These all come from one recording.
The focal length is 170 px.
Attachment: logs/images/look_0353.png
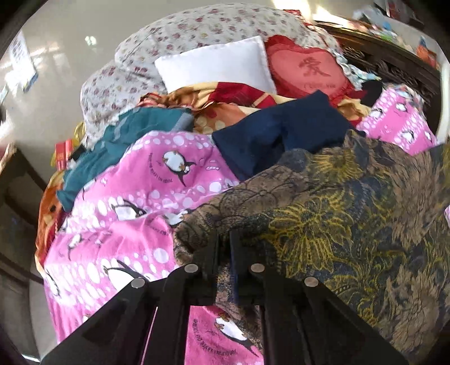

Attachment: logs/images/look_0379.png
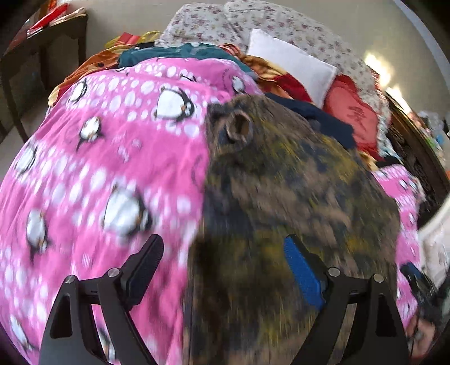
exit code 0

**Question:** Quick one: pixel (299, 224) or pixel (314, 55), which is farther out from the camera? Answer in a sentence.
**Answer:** Of pixel (314, 55) and pixel (299, 224), the more distant from the viewpoint is pixel (314, 55).

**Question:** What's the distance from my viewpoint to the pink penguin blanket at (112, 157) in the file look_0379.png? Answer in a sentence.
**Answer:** Looking through the camera, the pink penguin blanket at (112, 157) in the file look_0379.png is about 16.0 centimetres away.

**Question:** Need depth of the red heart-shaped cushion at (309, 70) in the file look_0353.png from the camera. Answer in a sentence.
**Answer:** Measured from the camera, the red heart-shaped cushion at (309, 70) in the file look_0353.png is 49.8 centimetres away.

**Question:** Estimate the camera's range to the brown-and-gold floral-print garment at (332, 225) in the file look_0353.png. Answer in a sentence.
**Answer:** The brown-and-gold floral-print garment at (332, 225) in the file look_0353.png has a depth from the camera of 13.3 centimetres.

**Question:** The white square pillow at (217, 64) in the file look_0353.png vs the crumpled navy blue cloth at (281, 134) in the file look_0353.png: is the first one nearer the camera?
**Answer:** No.

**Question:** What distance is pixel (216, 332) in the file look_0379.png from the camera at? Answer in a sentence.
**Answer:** Seen from the camera, pixel (216, 332) in the file look_0379.png lies at a depth of 10.5 centimetres.

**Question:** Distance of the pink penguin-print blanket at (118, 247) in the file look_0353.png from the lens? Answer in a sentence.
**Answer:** Looking through the camera, the pink penguin-print blanket at (118, 247) in the file look_0353.png is about 15.1 centimetres away.

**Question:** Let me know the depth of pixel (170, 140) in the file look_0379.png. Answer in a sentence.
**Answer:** The estimated depth of pixel (170, 140) in the file look_0379.png from the camera is 18.9 centimetres.

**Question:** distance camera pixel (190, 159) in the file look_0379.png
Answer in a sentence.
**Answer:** The range from the camera to pixel (190, 159) in the file look_0379.png is 18.7 centimetres.

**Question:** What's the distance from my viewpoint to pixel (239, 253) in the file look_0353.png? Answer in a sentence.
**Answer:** The camera depth at pixel (239, 253) in the file look_0353.png is 8.8 centimetres.

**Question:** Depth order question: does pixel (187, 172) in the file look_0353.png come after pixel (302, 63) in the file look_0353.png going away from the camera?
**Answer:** No.

